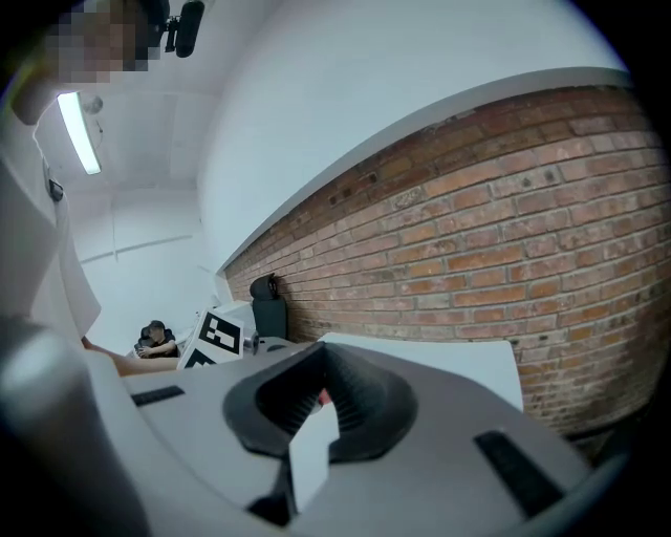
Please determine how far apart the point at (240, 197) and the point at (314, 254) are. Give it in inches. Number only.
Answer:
24.6
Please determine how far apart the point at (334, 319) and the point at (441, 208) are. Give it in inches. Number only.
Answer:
25.9
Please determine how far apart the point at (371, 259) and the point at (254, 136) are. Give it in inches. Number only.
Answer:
34.5
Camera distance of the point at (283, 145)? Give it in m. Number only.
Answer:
0.534
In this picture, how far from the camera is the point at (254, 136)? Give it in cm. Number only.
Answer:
65.2
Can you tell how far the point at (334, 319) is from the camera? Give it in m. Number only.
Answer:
0.776
